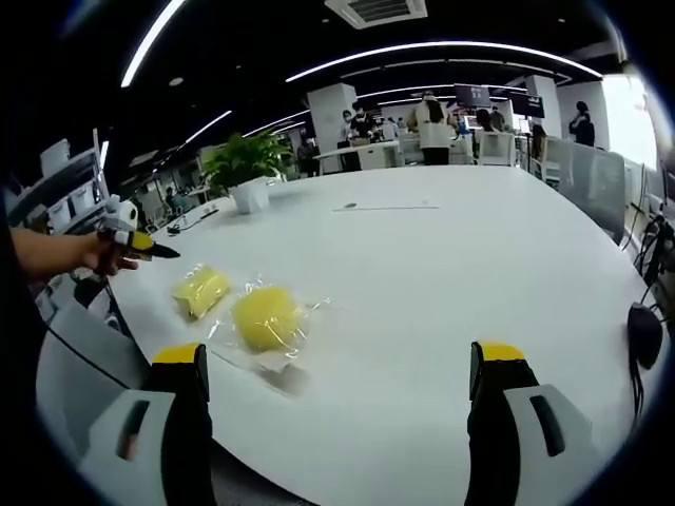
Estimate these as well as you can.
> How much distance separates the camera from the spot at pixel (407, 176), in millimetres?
834 millimetres
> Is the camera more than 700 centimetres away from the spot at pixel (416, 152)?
nope
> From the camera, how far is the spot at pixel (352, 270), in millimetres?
344 millimetres
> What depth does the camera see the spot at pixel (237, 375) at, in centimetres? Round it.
20 centimetres
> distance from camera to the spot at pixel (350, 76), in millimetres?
4174 millimetres
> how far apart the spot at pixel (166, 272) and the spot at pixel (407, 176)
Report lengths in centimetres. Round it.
93 centimetres
